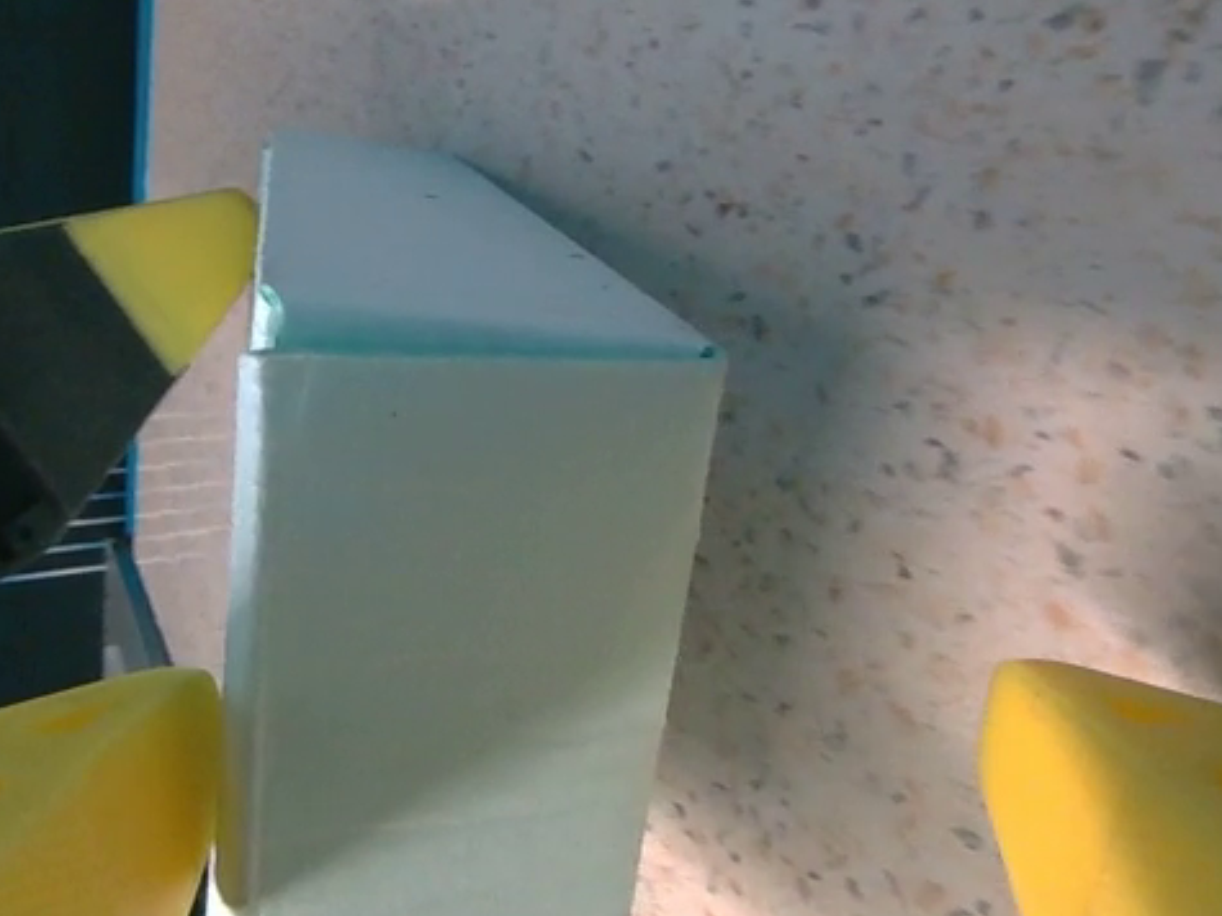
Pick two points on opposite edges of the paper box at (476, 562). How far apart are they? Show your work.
Real span ≈ 4.1 cm
Endpoints: (236, 533), (685, 588)
Span in pixels = √((685 − 236)² + (588 − 533)²) = 452 px
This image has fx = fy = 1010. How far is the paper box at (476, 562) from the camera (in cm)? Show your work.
Depth = focal length × real span / span in pixels = 1010 × 4.1 / 452 = 9.2 cm
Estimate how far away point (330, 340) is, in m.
0.078
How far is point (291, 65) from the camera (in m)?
0.321
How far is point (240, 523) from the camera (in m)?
0.081
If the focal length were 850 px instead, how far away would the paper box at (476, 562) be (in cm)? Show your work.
Depth = focal length × real span / span in pixels = 850 × 4.1 / 452 = 7.7 cm
